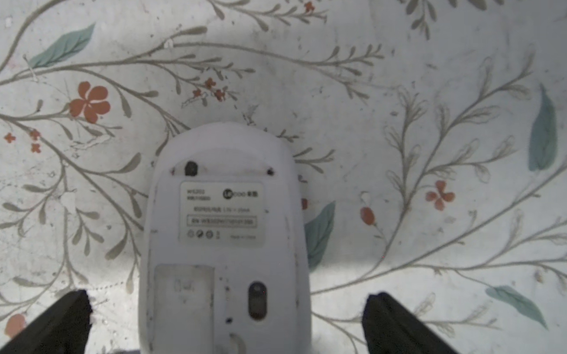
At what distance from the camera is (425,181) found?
0.141 metres

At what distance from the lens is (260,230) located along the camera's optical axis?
98 millimetres

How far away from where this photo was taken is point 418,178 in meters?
0.140

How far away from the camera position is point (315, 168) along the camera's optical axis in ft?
0.422

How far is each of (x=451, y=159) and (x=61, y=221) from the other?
0.550ft

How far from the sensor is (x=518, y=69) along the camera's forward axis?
141mm

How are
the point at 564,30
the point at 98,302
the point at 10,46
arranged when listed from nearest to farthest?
the point at 10,46
the point at 98,302
the point at 564,30

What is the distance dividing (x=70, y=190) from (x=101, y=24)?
6.4 centimetres

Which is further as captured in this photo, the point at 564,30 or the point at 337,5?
the point at 564,30

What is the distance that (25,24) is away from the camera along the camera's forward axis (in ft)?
0.300

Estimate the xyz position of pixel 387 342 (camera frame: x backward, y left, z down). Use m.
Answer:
(-0.102, -0.030, 0.046)

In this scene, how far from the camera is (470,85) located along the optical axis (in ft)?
0.452

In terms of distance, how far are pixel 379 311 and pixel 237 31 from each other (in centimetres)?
10.5

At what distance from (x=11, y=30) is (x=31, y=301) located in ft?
0.339

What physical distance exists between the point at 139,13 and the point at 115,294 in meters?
0.109

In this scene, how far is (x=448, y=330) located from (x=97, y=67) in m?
0.187

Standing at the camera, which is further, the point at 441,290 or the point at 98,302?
the point at 441,290

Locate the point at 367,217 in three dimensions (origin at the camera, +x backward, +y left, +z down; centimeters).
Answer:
(-13.8, -3.4, 1.6)

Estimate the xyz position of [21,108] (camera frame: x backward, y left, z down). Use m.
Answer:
(-0.097, 0.103, -0.025)

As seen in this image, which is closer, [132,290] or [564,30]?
[132,290]

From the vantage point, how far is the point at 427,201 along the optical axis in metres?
0.143

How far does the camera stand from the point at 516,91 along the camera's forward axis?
14.3 cm

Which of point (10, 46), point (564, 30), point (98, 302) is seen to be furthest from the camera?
point (564, 30)
